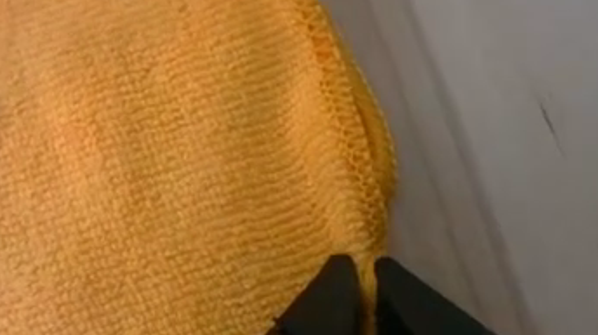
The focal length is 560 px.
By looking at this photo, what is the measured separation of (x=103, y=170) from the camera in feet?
0.386

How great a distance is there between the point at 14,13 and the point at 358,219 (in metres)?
0.092

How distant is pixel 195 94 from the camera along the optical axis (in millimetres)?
122

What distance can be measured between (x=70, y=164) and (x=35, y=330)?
3.4cm

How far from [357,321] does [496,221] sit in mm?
52

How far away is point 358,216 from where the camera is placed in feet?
0.348

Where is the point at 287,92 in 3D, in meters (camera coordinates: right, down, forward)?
(-0.002, -0.016, 0.119)

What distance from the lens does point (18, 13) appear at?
13.0cm

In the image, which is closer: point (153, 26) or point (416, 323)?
point (416, 323)

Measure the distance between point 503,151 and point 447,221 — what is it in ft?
0.064

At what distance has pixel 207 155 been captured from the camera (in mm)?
118

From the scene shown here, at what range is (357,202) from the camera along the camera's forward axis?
0.350ft

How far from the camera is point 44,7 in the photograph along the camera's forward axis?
130mm

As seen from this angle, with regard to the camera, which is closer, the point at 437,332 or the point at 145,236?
the point at 437,332

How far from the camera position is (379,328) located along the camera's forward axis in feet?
0.281

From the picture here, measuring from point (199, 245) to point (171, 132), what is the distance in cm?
2.5

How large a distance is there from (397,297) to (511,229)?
0.046 metres

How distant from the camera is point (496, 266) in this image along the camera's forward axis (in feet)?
0.386

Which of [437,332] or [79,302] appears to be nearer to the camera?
[437,332]

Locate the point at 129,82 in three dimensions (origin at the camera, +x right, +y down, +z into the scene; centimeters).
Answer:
(-3.7, -1.8, 12.4)

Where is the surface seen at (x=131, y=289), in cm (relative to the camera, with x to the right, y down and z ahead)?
(-3.3, 2.4, 11.2)
